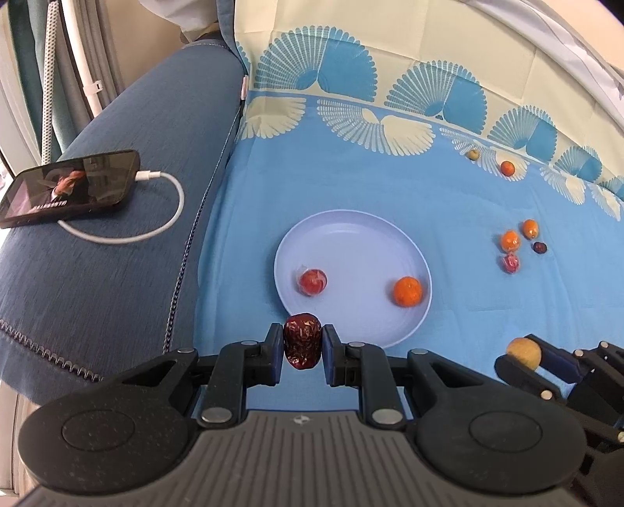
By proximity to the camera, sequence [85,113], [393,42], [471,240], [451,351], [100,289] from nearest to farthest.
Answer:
[100,289] < [451,351] < [471,240] < [393,42] < [85,113]

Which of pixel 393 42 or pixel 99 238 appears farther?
pixel 393 42

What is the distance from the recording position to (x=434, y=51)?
46.9 cm

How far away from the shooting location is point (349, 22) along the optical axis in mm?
443

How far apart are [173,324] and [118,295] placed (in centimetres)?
7.8

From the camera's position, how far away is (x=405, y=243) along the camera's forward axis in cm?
38.5

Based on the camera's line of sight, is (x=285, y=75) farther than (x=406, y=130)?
No

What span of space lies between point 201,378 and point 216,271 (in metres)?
0.27

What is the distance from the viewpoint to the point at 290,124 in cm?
56.2

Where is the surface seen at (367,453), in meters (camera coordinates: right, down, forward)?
(0.013, 0.039, 0.048)

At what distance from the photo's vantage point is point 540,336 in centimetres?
32.9

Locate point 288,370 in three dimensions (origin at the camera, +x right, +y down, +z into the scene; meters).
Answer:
(-0.017, 0.119, 0.295)

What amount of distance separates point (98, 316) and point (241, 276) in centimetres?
19.3

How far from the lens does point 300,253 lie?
14.63 inches

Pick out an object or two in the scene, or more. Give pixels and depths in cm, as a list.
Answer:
- blue cloth (272,175): 46.7 cm
- wrapped red fruit (312,281): 33.3 cm
- phone (70,187): 19.3 cm
- wrinkled dark red date (302,343): 13.6 cm
- pale plate (351,233): 39.9 cm

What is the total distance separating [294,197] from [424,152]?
0.32m

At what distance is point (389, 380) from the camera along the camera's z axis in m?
0.08

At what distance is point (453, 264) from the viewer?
0.40 metres
